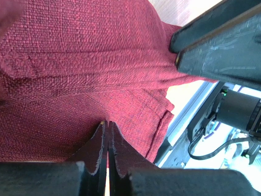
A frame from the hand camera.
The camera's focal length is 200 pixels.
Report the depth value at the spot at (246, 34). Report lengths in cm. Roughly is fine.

It's about 10 centimetres away.

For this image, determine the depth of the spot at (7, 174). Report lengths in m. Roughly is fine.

I'd say 0.03 metres.

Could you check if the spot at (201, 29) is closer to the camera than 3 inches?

No.

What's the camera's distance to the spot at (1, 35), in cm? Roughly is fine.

About 8 centimetres.

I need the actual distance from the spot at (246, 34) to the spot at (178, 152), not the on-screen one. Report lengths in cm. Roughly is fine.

I get 26 centimetres.

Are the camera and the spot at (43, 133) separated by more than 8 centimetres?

Yes.

